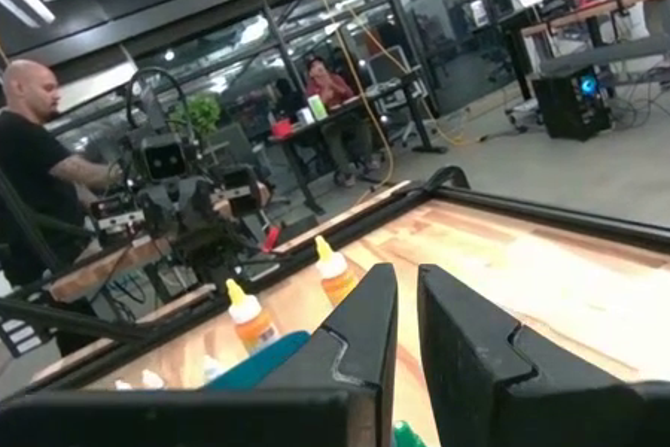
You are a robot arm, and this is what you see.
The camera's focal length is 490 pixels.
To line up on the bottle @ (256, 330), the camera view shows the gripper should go down.
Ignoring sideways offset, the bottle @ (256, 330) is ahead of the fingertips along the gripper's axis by 11.5 in.
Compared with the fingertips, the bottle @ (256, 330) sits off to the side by 4.6 in to the left.
